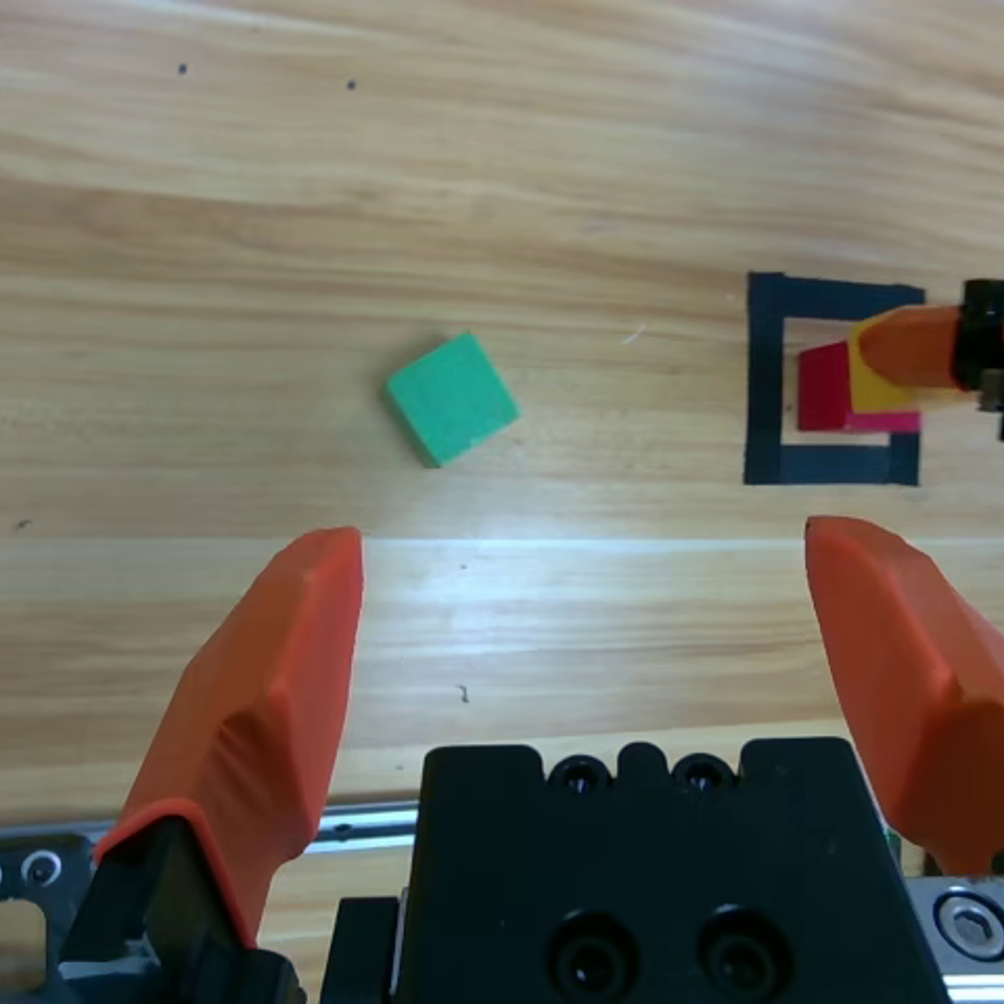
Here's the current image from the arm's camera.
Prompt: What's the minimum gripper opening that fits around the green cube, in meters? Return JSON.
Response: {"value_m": 0.044}

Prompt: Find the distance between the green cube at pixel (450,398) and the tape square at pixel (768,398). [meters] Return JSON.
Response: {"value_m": 0.168}

